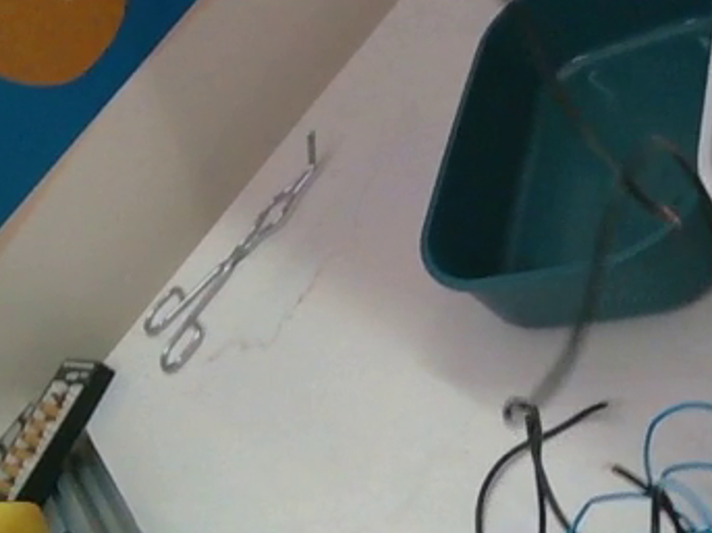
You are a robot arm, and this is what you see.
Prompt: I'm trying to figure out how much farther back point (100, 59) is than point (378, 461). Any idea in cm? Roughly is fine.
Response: About 28 cm

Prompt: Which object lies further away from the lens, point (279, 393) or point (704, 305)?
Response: Point (279, 393)

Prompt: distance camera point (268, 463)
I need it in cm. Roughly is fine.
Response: About 53 cm

